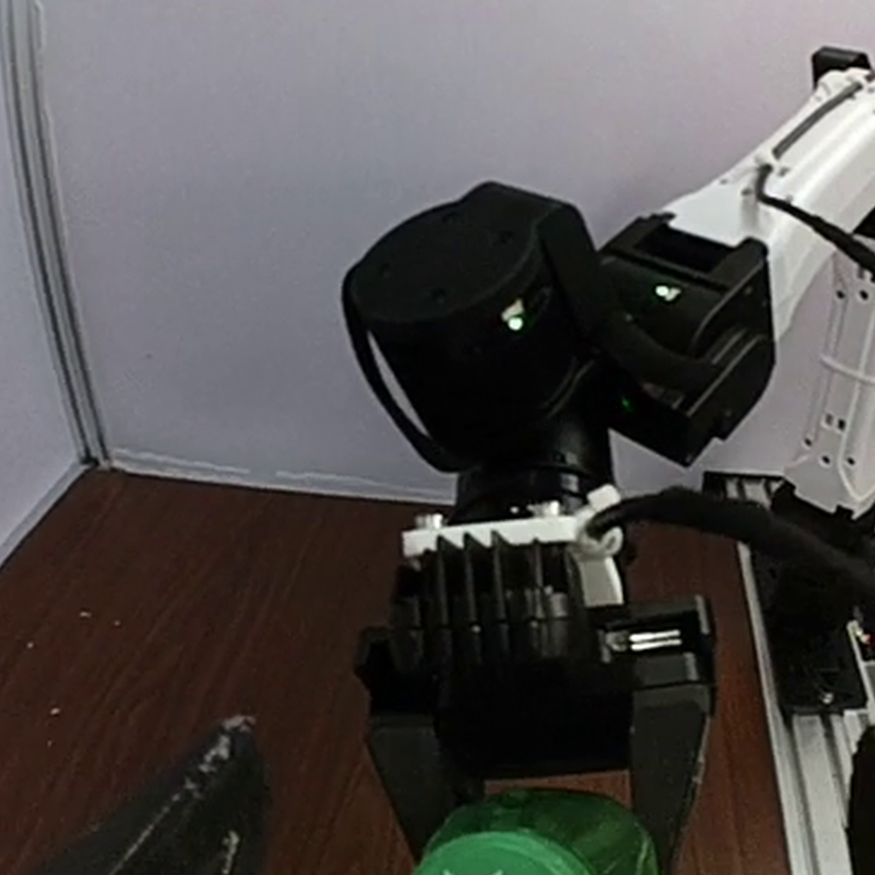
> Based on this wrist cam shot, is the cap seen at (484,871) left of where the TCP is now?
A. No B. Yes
B
